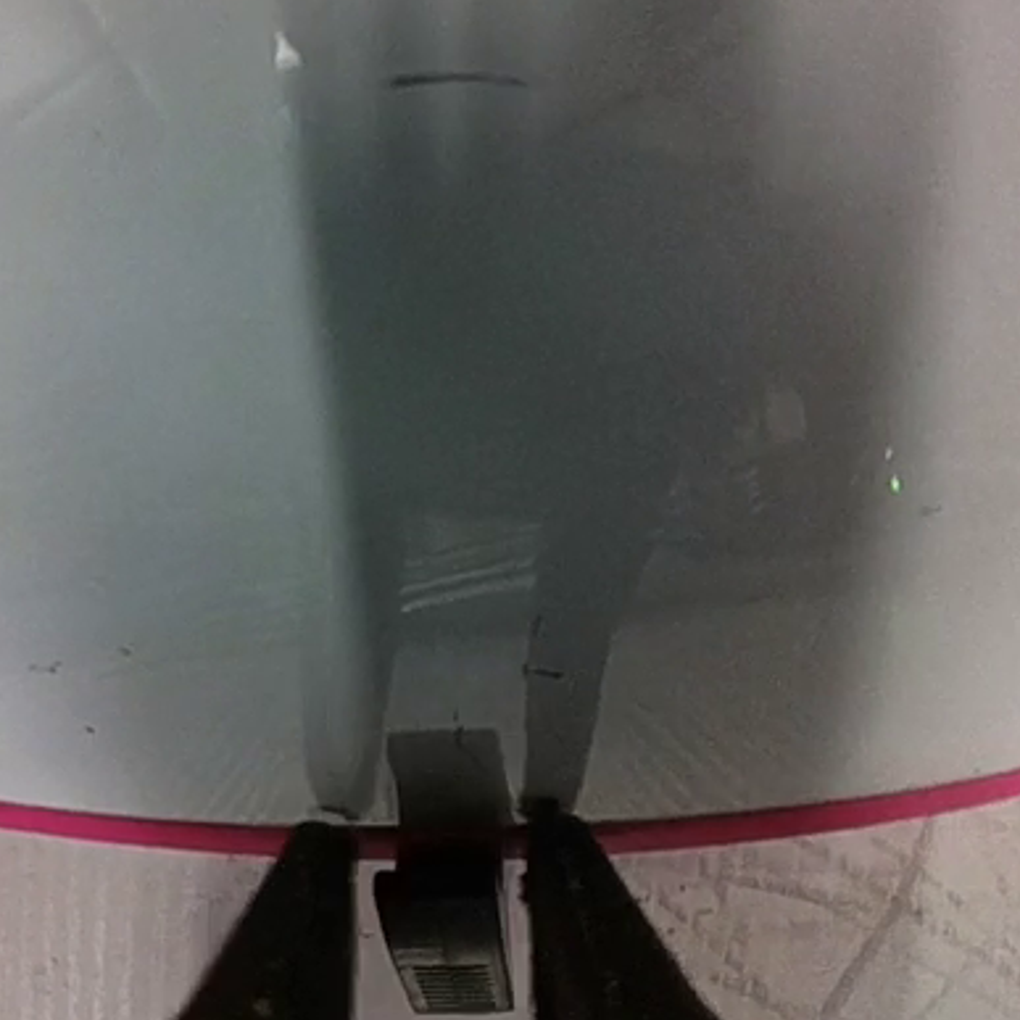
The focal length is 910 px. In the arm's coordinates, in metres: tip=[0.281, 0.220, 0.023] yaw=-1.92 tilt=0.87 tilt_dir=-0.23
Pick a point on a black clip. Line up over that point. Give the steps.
Black clip: at (449, 942)
Spot straight below the gripper: (454, 857)
Offset right in the picture ≈ 0.000 m
Offset up in the picture ≈ -0.011 m
Picture right, in the arm's axes = (cos(yaw), sin(yaw)) = (cos(-1.92), sin(-1.92)) = (-0.342, -0.940)
Picture up, in the arm's axes = (-sin(yaw), cos(yaw)) = (0.940, -0.342)
Move = offset right · picture right + offset up · picture up = 0.000 · (-0.342, -0.940) + (-0.011) · (0.940, -0.342) = (-0.010, 0.004) m
Goal = tip + move = (0.281, 0.220) + (-0.010, 0.004) = (0.271, 0.224) m
Length of the move = √((-0.010)² + 0.004²) = 0.011 m
Lined up to begin with (within 0.02 m)? 0.011 < 0.02, so yes
